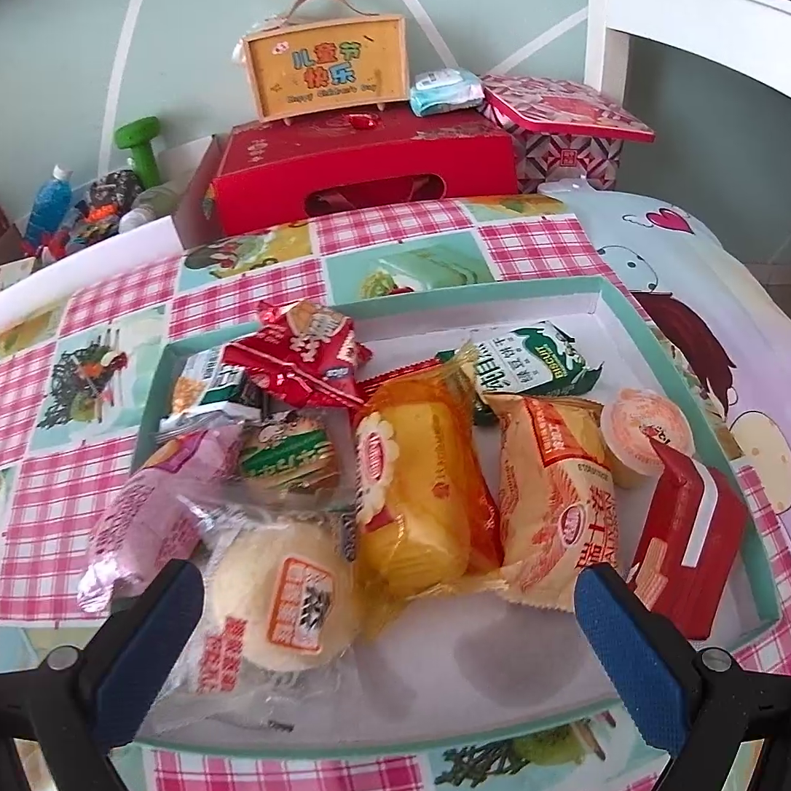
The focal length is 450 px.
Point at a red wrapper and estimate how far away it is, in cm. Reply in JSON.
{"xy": [305, 355], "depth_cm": 21.2}
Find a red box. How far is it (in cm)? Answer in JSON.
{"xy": [691, 545], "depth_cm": 13.7}
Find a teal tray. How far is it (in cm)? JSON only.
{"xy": [680, 384], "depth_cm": 20.1}
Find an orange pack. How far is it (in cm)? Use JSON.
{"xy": [560, 494], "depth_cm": 16.6}
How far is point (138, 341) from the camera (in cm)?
30.4
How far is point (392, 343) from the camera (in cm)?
27.2
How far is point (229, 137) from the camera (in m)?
0.492
